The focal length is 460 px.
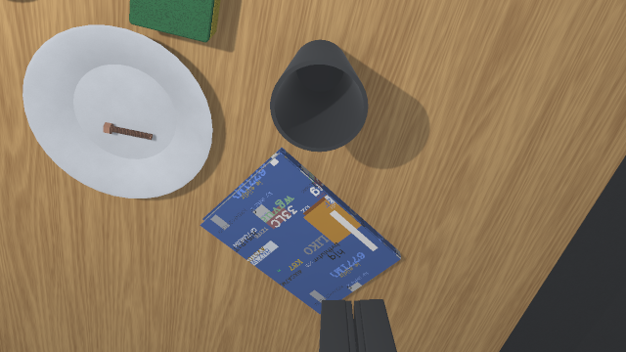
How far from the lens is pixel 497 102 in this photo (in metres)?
0.397

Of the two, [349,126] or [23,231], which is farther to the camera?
[23,231]

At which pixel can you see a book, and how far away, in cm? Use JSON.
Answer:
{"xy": [299, 233], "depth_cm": 45.9}

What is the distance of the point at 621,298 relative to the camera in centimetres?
169.9

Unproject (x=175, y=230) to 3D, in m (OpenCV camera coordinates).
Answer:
(-0.143, 0.057, 0.476)

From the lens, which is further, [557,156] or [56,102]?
[557,156]

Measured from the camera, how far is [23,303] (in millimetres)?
535

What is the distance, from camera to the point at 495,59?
0.378 meters

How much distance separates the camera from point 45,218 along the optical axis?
47.2 cm

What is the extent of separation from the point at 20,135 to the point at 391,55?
346mm

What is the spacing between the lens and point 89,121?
41.1 cm

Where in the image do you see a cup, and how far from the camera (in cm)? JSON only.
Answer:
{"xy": [319, 99], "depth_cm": 38.0}

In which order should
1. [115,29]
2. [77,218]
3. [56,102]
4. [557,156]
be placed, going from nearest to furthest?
[115,29] < [56,102] < [557,156] < [77,218]

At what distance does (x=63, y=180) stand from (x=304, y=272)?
25.8 centimetres

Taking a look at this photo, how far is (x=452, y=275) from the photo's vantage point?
1.635ft

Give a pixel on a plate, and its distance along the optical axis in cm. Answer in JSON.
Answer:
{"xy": [122, 96], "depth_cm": 39.8}

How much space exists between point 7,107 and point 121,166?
110 mm

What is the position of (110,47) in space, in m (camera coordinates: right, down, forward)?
(-0.164, -0.104, 0.369)

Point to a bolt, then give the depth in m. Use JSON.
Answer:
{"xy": [124, 131], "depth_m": 0.408}

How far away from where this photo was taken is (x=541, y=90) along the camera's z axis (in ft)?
1.283

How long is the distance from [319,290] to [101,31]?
1.070ft
